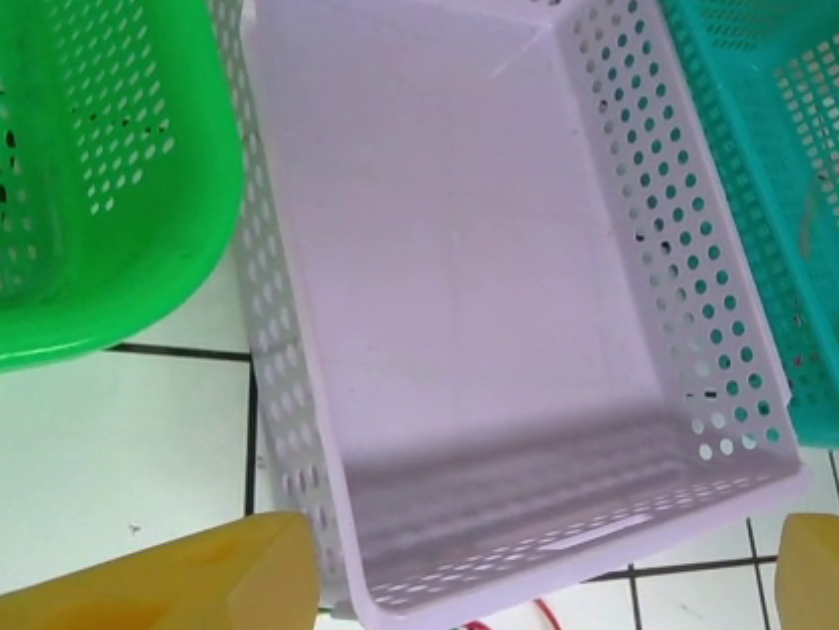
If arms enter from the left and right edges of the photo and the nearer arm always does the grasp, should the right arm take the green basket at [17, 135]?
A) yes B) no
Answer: B)
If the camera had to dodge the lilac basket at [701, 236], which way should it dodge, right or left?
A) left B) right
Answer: A)
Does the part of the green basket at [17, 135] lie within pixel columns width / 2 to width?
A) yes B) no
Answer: B)
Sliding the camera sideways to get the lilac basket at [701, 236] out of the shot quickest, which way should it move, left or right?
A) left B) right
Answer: A)
